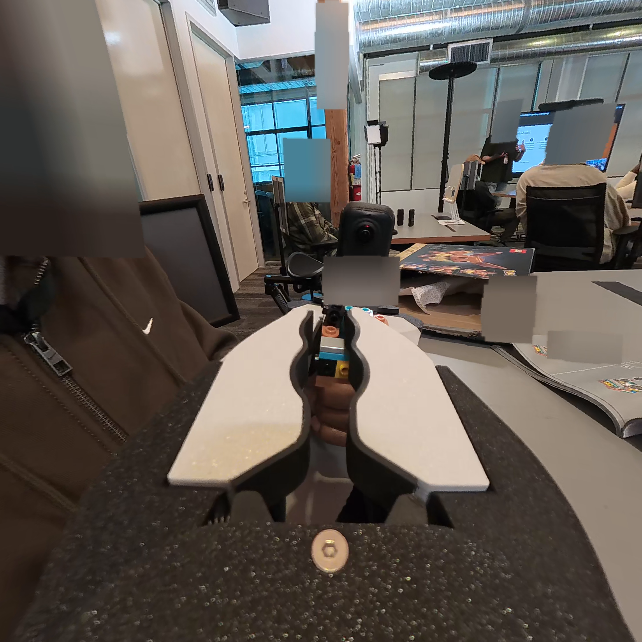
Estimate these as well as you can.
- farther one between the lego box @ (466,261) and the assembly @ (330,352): lego box
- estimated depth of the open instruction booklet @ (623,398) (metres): 0.30
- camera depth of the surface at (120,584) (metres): 0.05
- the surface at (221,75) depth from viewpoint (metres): 3.51
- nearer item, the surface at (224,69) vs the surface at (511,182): surface at (224,69)
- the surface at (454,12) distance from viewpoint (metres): 4.01
